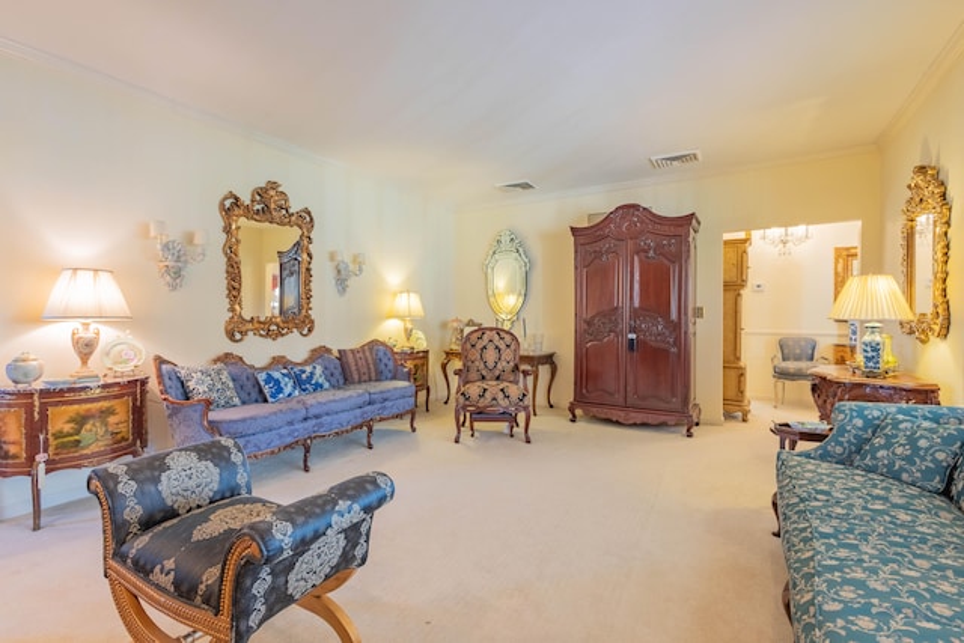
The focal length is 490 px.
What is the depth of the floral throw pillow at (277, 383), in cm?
421.5
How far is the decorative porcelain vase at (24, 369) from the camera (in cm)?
291.6
